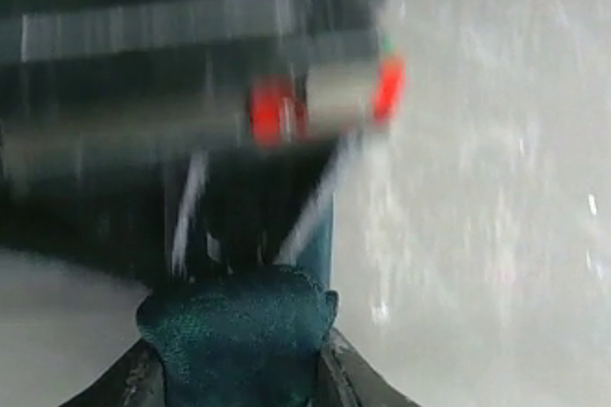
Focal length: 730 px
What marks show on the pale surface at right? It has whitish, blurry vertical streaks.
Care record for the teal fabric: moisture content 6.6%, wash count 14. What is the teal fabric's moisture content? 6.6%
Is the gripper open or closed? closed on something
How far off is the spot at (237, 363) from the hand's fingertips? 1.2 cm in a straight line.
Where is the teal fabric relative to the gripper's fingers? between them
